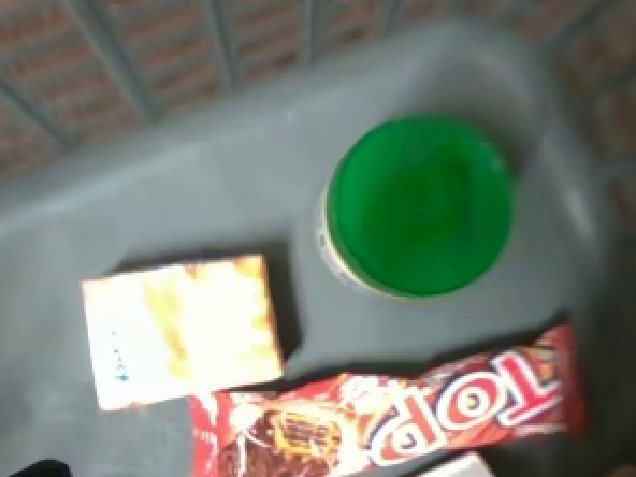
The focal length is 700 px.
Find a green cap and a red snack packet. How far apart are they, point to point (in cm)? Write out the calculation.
Green cap: pixel (417, 198), depth ≈ 24.6 cm
Red snack packet: pixel (351, 424), depth ≈ 30.7 cm
Gap across the image ≈ 9.9 cm
Depth gap = 30.7 - 24.6 = 6.1 cm
Straight-line distance = √(gap across the image² + depth gap²) = √(9.9² + 6.1²) = 11.6 cm
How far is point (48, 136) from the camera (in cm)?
26.8
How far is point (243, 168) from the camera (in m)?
0.319
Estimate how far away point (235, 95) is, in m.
0.311
